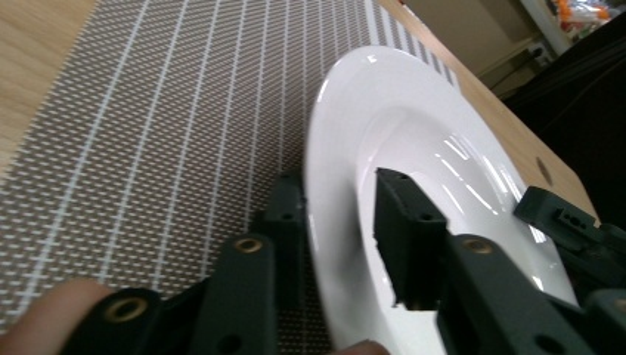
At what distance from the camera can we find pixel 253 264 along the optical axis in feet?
0.210

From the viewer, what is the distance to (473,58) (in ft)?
6.007

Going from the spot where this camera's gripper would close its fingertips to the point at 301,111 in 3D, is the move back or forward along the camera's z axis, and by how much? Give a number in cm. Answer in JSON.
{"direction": "forward", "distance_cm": 4.2}

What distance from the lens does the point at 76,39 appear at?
0.326 feet

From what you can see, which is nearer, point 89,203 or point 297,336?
point 89,203

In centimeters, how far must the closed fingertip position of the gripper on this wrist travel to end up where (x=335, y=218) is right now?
2.2

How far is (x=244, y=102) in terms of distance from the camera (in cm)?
13.4

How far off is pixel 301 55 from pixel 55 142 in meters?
0.123

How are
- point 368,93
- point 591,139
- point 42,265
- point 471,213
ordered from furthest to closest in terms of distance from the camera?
point 591,139 > point 471,213 > point 368,93 > point 42,265

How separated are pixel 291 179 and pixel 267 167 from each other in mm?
35

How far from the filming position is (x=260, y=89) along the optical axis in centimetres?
14.4

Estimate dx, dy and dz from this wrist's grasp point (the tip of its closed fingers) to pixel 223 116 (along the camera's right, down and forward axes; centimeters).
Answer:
(-4.4, -3.1, 1.1)

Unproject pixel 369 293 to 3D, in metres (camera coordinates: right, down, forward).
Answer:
(0.016, 0.032, 0.090)

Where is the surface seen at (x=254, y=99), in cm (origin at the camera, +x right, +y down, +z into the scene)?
(-2.5, -3.4, 13.9)

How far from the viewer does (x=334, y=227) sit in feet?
0.296

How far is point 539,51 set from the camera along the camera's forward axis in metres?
1.725

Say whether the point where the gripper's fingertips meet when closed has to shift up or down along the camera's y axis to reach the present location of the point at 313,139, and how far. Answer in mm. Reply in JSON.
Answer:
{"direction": "up", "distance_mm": 19}

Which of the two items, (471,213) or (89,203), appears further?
(471,213)

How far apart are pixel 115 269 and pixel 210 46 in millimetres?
95

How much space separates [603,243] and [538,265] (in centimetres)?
3.7

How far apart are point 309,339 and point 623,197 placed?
1.620 m

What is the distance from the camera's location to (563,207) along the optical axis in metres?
0.197

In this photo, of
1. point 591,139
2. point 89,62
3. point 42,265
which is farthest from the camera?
point 591,139

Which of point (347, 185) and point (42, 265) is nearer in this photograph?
point (42, 265)

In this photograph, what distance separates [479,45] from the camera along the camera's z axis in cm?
176.7

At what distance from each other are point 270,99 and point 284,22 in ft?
0.194

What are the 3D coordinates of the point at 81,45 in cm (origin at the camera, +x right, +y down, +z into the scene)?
(-7.3, -4.2, 10.0)
